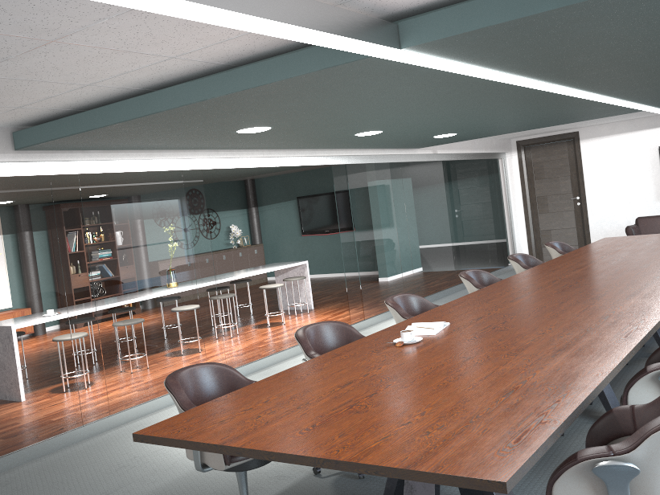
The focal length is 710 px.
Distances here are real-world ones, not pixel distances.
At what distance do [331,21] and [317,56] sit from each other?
656 millimetres

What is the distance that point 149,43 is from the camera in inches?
117

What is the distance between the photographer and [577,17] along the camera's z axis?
2774 mm

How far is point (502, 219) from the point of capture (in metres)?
11.8

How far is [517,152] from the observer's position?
12.1 m

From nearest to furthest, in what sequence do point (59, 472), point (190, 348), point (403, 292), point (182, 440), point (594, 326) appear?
1. point (182, 440)
2. point (594, 326)
3. point (59, 472)
4. point (190, 348)
5. point (403, 292)

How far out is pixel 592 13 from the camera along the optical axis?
8.99 ft

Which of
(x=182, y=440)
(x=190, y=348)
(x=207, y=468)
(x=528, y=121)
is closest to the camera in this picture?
(x=182, y=440)

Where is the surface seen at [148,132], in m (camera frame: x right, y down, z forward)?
(-1.17, -0.74, 4.55)

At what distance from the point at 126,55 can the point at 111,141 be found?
1708 mm

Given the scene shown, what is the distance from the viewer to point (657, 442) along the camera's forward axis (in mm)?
1964

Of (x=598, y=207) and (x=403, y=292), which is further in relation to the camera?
(x=598, y=207)

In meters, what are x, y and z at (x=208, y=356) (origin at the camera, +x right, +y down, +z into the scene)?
(-1.04, 0.93, 6.11)

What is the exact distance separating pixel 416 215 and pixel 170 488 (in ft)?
19.9

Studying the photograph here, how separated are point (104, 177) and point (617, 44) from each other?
363 cm

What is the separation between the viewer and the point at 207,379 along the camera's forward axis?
3323 mm

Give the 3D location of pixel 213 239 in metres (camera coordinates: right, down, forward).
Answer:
(-2.38, -0.16, 14.53)

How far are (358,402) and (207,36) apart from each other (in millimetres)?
1621

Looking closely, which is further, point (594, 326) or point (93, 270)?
point (93, 270)

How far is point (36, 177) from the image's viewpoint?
4.85m

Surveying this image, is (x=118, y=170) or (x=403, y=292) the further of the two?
(x=403, y=292)

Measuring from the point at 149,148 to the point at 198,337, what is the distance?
1.66m

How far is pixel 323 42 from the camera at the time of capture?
2.60m
